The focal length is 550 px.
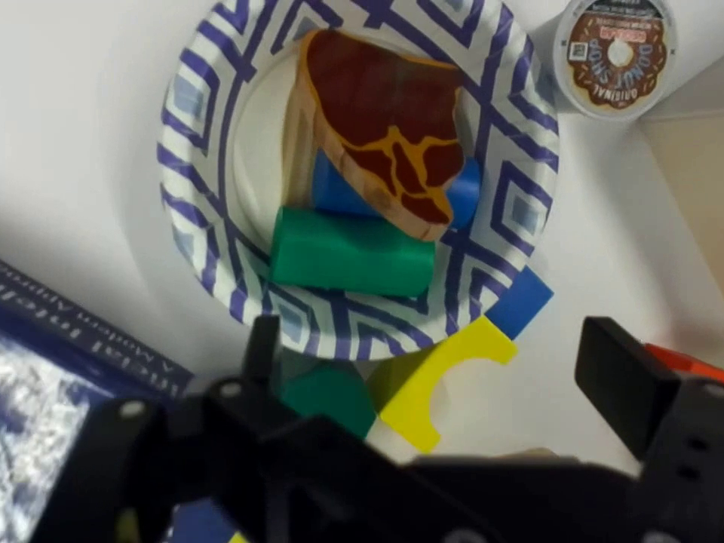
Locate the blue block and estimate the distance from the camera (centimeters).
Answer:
(336,191), 21.4 centimeters

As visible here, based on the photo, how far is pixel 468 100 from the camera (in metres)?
0.241

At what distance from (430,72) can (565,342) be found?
0.150m

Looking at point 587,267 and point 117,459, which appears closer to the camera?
point 117,459

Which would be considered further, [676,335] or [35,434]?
[676,335]

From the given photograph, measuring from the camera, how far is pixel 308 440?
0.092 m

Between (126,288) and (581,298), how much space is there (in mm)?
216

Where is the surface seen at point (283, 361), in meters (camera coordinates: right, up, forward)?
(-0.035, -0.040, 0.243)

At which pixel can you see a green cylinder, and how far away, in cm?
(353,253), 21.6 cm

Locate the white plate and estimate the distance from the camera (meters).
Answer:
(191, 151), 0.194 meters

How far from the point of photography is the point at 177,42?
219mm

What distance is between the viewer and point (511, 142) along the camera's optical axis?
0.233 metres

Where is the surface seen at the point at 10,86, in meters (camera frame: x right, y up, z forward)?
(-0.137, 0.072, 0.208)

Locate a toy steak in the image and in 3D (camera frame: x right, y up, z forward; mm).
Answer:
(379, 99), at (6, 65, 209)

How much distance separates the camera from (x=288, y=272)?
21.8 centimetres

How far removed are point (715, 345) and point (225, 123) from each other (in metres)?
0.275

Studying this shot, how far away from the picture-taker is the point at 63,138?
0.215m

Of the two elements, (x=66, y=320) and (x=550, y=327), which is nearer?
(x=66, y=320)

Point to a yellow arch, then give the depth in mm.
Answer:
(435, 374), 238 mm

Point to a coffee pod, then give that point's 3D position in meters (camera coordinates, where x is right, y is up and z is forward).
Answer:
[617,56], at (0.094, 0.080, 0.212)

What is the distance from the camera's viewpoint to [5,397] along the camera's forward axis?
0.594 feet

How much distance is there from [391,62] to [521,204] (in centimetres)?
7.8

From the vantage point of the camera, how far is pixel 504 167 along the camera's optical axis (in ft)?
0.781
